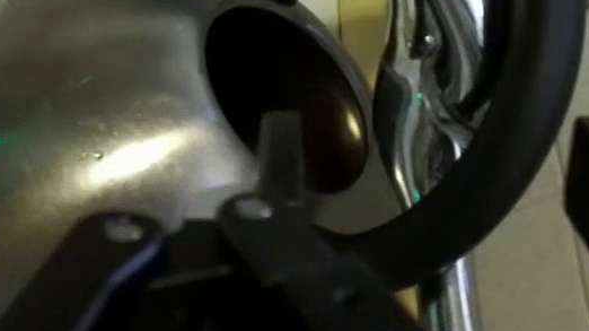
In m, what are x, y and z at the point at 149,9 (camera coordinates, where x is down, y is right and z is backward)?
(-0.051, -0.047, -0.265)

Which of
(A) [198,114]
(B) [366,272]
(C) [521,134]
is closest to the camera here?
(B) [366,272]

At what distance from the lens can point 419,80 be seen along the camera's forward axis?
24.0cm

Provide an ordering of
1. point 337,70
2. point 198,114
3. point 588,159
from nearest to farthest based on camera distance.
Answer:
1. point 588,159
2. point 198,114
3. point 337,70

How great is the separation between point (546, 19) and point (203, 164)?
0.105m

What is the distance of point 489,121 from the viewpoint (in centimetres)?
20.2

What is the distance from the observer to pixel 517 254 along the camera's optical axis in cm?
33.6

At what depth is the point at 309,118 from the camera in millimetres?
309

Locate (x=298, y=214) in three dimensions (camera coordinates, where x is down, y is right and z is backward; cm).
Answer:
(0.7, 0.1, -12.5)

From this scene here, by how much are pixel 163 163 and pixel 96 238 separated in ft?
0.424

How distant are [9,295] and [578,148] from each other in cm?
16.6

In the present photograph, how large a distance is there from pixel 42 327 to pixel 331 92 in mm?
216

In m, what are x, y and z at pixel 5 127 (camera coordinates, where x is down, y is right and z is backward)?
(-0.012, -0.088, -0.249)

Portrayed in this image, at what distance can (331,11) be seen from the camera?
17.83 inches

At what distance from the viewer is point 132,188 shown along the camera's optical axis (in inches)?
9.52

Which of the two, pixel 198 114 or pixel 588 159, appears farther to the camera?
pixel 198 114

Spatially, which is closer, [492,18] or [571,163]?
[571,163]

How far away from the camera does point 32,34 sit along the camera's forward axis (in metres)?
0.260

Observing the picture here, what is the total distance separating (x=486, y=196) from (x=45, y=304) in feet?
0.405

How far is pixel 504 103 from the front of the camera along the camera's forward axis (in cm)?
20.0

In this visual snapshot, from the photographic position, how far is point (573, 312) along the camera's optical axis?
0.308m

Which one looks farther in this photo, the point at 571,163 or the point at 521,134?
the point at 521,134

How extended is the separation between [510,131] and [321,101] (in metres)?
0.119
